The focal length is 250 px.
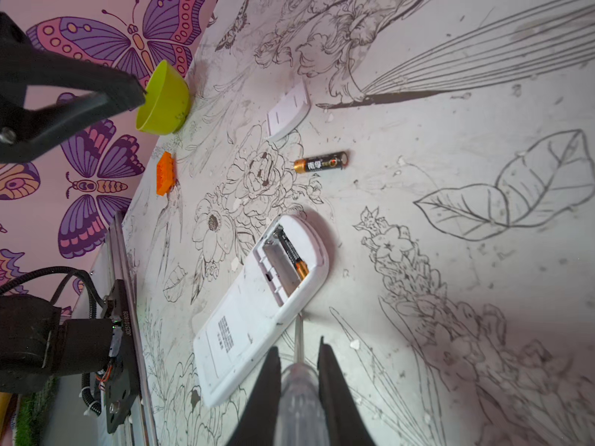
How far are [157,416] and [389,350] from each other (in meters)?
0.261

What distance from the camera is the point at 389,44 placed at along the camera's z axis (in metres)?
0.170

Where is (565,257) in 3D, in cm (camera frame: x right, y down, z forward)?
(10.1, 1.2, 9.4)

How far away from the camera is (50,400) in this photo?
51.7 centimetres

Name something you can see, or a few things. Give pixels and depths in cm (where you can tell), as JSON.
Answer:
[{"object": "bay cover", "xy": [287, 110], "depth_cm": 22.7}, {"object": "batteries", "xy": [294, 257], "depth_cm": 16.8}, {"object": "clear-handled screwdriver", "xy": [298, 394]}, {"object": "green bowl", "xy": [166, 102], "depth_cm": 36.8}]

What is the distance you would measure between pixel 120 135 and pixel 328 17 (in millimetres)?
488

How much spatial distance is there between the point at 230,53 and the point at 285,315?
1.149 ft

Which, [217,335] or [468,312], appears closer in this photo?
[468,312]

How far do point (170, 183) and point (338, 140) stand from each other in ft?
0.954

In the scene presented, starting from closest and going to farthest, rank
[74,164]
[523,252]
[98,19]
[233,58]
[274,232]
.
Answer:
[523,252] < [274,232] < [233,58] < [98,19] < [74,164]

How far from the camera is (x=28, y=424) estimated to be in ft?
1.644

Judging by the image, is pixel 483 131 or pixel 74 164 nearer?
pixel 483 131

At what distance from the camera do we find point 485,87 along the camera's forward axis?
0.125 meters

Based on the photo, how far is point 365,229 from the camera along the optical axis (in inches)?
5.98

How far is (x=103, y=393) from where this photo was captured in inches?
14.21

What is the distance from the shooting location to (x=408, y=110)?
0.151m

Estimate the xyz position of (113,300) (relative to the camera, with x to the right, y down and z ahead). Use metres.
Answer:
(-0.296, 0.116, 0.408)

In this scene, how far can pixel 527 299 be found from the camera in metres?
0.099
